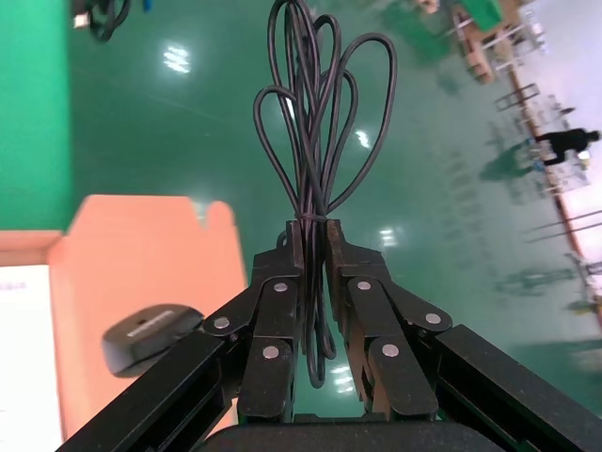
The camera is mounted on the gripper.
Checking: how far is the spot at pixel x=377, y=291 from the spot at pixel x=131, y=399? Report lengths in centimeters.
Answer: Close to 6.4 centimeters.
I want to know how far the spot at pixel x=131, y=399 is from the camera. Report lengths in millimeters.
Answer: The spot at pixel x=131, y=399 sits about 75 millimeters away.
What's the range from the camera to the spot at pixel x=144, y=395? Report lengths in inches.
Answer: Around 3.0 inches.
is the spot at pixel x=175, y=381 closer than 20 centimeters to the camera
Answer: Yes
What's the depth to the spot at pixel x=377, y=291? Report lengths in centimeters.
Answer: Depth: 10.9 centimeters.
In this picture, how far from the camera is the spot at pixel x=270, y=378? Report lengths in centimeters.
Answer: Its depth is about 8.0 centimeters.
